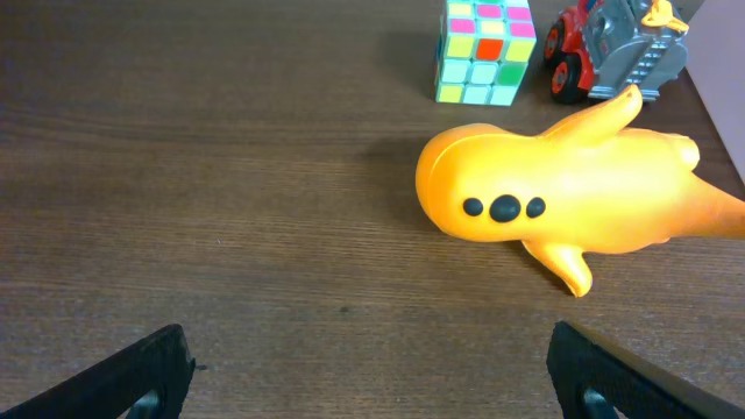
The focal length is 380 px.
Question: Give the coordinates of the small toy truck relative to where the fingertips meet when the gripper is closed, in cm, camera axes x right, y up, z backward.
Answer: (14.7, 13.3, -13.3)

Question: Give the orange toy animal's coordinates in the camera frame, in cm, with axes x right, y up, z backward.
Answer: (9.4, 0.9, -17.4)

